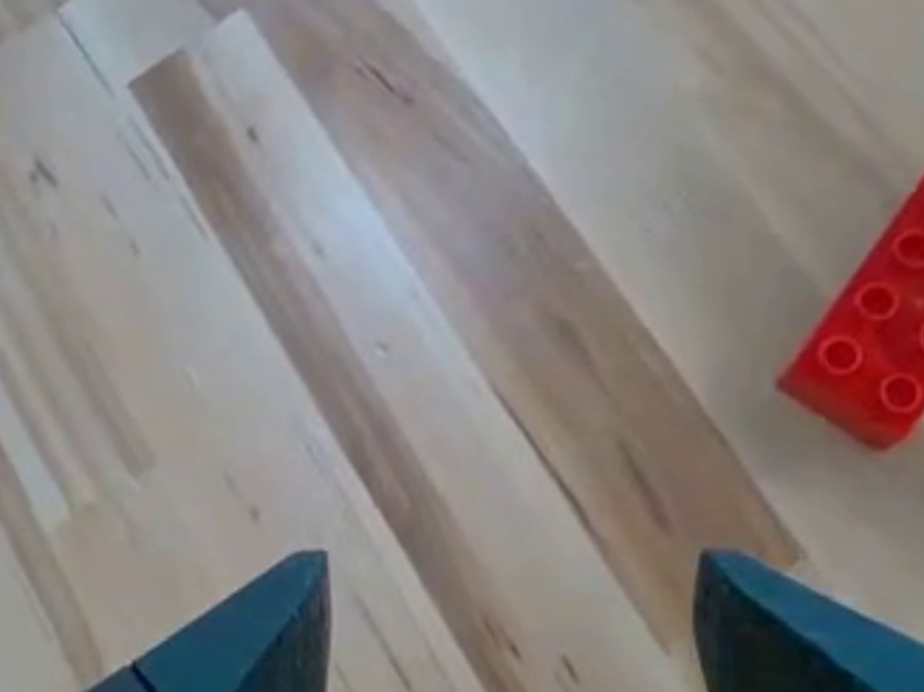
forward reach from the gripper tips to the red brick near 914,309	0.12 m
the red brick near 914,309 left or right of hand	right
